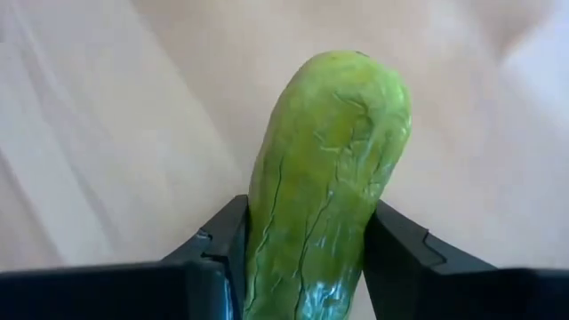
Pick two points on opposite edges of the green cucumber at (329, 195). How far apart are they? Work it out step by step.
Physical size ≈ 3.8 cm
Endpoints: (254, 169), (375, 211)
Apparent size = √((375 - 254)² + (211 - 169)²) = 128 px
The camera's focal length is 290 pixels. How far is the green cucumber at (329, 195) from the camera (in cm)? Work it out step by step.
Depth = focal length · physical size / apparent size = 290 · 3.8 / 128 = 8.6 cm
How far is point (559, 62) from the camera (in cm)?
13.6
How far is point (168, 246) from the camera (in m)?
0.14
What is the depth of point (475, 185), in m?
0.13
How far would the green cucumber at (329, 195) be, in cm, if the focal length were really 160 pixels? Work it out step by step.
Depth = focal length · physical size / apparent size = 160 · 3.8 / 128 = 4.8 cm
